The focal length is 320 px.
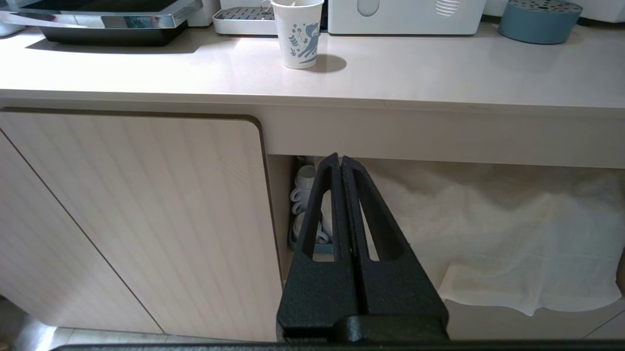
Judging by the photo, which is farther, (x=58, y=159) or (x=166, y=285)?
(x=166, y=285)

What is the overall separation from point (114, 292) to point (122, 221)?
357 mm

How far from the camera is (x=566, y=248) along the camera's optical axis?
710 mm

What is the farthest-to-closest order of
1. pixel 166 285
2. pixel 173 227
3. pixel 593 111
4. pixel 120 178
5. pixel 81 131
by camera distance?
pixel 166 285 > pixel 173 227 > pixel 120 178 > pixel 81 131 > pixel 593 111

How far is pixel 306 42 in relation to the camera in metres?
0.461

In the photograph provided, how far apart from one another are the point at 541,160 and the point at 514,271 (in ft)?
1.209

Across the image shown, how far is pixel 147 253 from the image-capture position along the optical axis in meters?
0.700

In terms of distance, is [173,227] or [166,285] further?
[166,285]

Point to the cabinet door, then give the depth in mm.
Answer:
(132,219), 620 mm

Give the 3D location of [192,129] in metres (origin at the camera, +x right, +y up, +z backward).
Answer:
(-0.173, 0.070, -0.463)

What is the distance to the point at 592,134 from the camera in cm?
43.5

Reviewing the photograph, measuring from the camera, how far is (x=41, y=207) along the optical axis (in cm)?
62.3

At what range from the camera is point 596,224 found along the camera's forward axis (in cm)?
70.0

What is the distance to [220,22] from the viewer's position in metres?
0.586

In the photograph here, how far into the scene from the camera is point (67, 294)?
88.6 cm

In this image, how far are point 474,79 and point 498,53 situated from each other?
5.02 inches

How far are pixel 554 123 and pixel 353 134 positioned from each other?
269 mm

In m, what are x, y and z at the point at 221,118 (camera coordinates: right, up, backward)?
(-0.127, 0.084, -0.448)
